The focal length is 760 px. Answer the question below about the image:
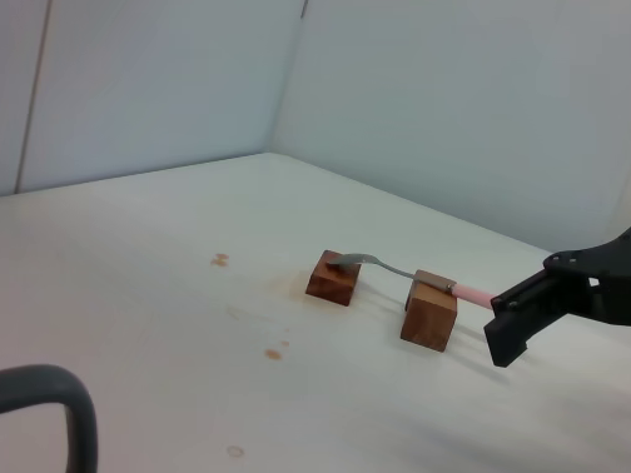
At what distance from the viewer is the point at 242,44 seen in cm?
74.5

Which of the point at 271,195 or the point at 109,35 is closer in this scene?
the point at 109,35

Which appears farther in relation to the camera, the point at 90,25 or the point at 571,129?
the point at 571,129

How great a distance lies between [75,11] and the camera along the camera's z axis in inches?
20.55

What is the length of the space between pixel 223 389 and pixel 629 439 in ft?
0.768

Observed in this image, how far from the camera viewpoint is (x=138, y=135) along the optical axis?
0.647m

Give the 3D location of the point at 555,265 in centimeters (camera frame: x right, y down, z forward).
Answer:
(10.0, 1.2, 31.8)

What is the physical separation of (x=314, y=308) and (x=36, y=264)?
0.171 m

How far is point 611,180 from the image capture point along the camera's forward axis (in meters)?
0.782

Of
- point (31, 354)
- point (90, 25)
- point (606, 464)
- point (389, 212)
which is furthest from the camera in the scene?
point (389, 212)

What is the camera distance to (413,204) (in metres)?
0.839

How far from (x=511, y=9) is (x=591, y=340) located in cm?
36.9

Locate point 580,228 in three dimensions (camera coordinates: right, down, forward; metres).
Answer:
(0.278, -0.009, 0.803)

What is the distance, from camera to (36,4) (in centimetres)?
48.9

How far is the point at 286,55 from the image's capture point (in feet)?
2.771

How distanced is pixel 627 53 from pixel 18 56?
563mm

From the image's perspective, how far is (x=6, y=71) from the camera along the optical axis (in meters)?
0.489

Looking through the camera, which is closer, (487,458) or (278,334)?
(487,458)

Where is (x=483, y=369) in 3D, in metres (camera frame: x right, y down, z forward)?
(0.104, 0.082, 0.474)

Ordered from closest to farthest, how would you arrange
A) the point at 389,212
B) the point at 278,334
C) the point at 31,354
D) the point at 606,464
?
the point at 31,354 < the point at 606,464 < the point at 278,334 < the point at 389,212

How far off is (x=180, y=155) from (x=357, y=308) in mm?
290

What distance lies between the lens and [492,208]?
830 mm

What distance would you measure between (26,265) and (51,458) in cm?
17.6
